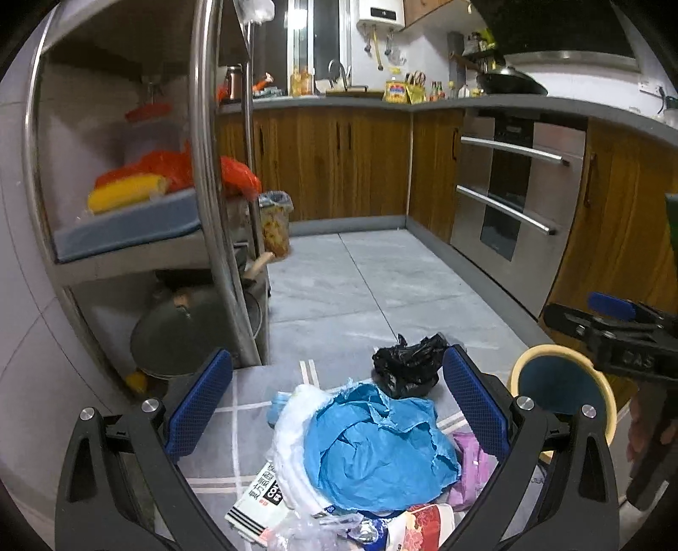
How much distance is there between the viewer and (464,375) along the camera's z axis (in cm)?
8.8

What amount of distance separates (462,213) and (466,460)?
1019 millimetres

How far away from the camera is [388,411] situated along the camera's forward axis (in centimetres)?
27.6

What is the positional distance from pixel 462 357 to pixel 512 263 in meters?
0.88

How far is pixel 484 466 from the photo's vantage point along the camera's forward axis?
20.8cm

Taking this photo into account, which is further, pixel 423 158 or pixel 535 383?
pixel 423 158

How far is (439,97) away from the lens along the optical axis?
136.6 cm

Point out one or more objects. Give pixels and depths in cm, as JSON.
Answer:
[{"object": "black bag", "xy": [407, 365], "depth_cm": 33.2}, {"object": "purple wrapper", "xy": [470, 475], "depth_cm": 20.2}, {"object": "white bag", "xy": [293, 424], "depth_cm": 25.9}, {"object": "crumpled blue bag", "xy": [377, 454], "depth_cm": 22.6}, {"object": "steel shelf rack", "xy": [208, 212], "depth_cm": 28.3}, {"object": "oven", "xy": [509, 204], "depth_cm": 73.5}]

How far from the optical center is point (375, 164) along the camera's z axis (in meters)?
1.37

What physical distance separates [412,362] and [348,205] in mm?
1258

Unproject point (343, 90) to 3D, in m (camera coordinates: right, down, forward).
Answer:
(0.040, -0.991, 1.117)

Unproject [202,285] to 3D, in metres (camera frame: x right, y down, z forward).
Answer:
(-0.363, 0.021, 0.644)

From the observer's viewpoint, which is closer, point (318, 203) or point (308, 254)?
point (308, 254)

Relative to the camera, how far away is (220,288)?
0.34 m

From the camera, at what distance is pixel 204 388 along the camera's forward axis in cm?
8.0

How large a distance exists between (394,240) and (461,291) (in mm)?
573

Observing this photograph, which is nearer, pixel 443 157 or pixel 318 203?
pixel 443 157

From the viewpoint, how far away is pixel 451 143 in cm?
98.3
